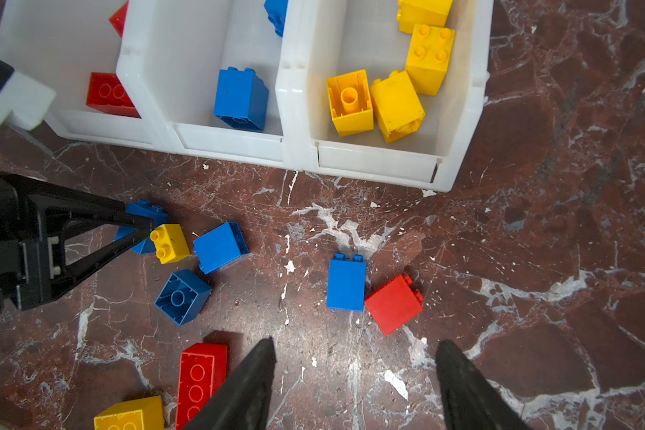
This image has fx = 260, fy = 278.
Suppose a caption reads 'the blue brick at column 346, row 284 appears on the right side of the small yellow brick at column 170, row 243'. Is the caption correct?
yes

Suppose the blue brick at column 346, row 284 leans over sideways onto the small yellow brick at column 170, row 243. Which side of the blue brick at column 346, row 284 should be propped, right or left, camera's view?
left

